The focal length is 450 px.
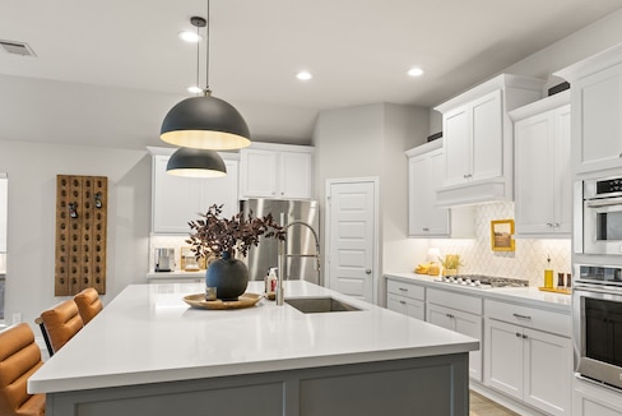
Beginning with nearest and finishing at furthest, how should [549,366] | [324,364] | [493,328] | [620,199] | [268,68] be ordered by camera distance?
[324,364] → [620,199] → [549,366] → [493,328] → [268,68]

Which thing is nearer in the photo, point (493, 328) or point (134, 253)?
point (493, 328)

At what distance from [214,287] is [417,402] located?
4.43ft

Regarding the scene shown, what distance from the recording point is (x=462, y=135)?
4.22 meters

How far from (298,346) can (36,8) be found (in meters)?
3.29

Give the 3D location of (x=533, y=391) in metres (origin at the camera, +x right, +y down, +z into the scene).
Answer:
(1.60, 1.32, 3.06)

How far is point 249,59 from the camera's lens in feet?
14.1

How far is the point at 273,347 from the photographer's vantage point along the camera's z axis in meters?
1.63

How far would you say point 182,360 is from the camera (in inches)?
58.0

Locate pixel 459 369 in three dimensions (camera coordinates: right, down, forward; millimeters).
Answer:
(598, 649, 1734)

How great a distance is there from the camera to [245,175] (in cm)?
593

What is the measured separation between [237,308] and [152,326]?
556mm

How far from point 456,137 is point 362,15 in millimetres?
1533

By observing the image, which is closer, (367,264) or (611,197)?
(611,197)

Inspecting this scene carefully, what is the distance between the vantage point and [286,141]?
6364 mm

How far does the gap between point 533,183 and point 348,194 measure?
2.47 m

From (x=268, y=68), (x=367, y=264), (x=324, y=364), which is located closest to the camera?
(x=324, y=364)

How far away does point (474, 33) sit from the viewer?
3661 mm

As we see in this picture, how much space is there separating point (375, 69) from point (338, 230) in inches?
80.0

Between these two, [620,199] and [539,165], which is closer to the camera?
[620,199]

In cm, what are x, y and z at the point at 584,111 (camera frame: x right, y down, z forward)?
(170, -60, 271)

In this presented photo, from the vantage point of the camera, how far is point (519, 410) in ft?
10.7

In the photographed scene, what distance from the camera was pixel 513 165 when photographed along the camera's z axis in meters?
3.68
